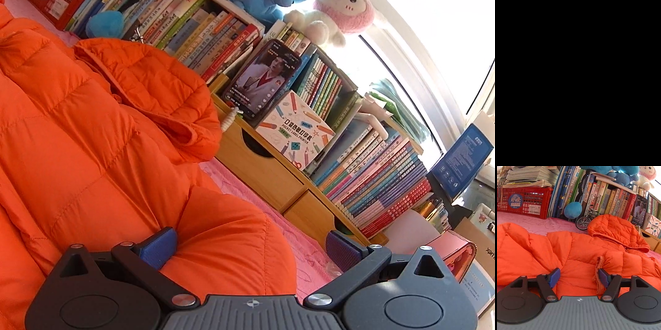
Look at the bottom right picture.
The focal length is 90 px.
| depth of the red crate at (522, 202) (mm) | 341 |
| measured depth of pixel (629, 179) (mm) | 302 |
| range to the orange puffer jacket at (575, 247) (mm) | 203 |
